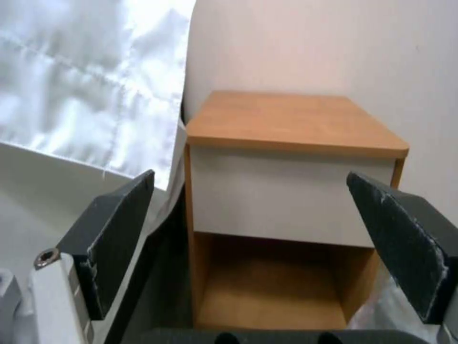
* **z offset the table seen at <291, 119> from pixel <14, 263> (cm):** 34
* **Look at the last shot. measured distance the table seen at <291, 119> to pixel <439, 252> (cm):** 44
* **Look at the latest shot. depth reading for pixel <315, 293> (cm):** 64
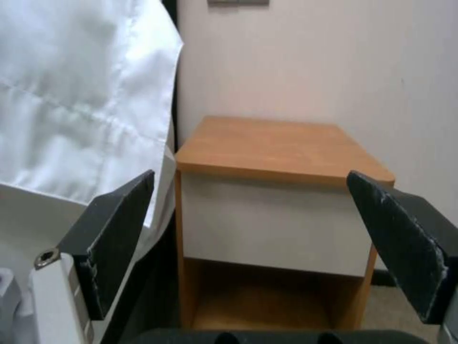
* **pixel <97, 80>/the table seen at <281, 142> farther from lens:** table seen at <281, 142>
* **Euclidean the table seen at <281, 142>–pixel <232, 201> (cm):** 17
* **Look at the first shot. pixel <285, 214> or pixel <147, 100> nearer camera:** pixel <147, 100>
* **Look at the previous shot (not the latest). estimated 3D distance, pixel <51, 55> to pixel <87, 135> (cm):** 4
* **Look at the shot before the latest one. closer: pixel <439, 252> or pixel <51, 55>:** pixel <439, 252>
